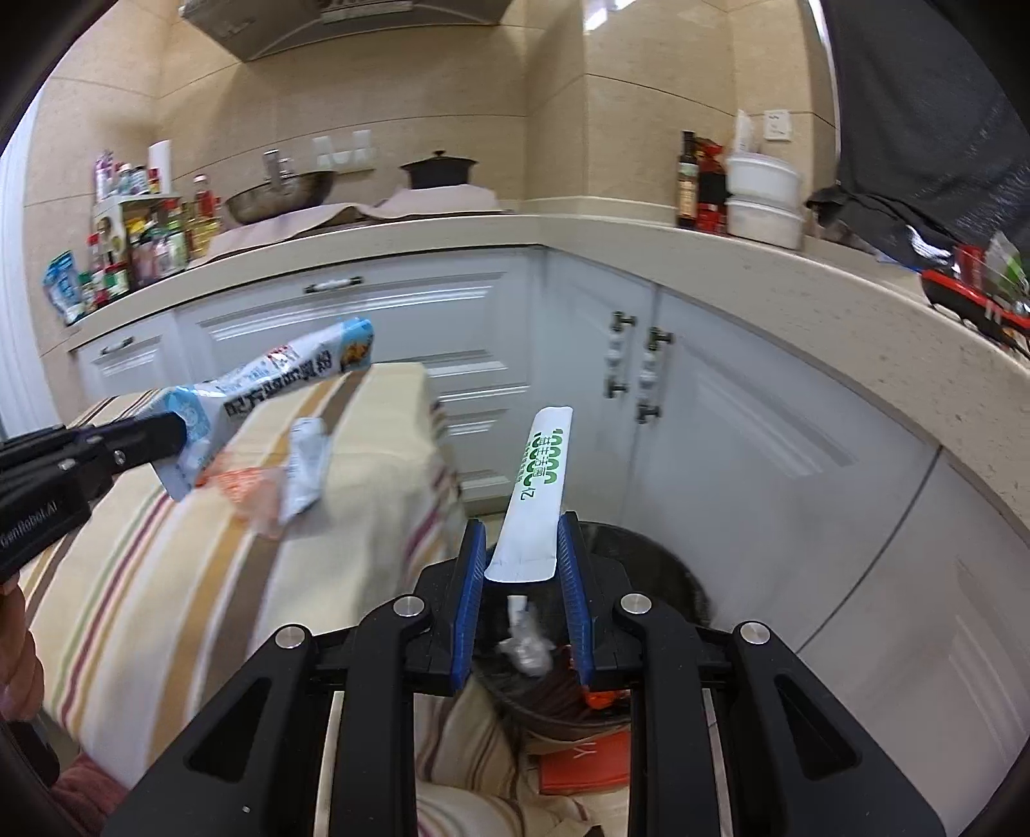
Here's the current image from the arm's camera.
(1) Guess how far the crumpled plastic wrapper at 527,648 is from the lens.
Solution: 16.4 inches.
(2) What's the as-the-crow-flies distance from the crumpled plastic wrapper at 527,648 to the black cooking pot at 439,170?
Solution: 39.3 inches.
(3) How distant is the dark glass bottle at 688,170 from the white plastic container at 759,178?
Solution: 6.5 inches.
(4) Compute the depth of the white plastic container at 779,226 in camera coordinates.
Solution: 23.2 inches.
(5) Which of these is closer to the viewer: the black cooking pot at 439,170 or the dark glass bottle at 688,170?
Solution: The dark glass bottle.
